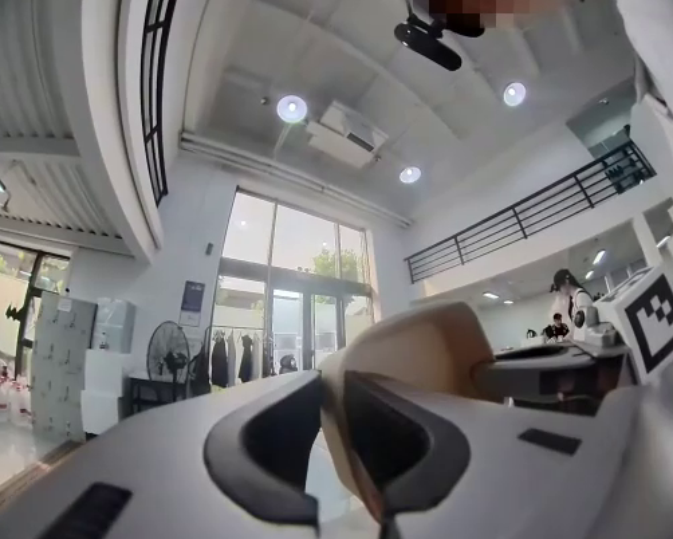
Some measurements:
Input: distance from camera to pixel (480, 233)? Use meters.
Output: approx. 4.048 meters
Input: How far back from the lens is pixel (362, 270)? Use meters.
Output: approx. 5.242 meters
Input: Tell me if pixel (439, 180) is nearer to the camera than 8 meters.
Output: yes
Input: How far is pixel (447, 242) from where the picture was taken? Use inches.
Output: approx. 187.4 inches
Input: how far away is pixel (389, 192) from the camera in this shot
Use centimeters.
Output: approx. 592.1 centimeters
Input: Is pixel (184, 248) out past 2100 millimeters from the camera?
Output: yes
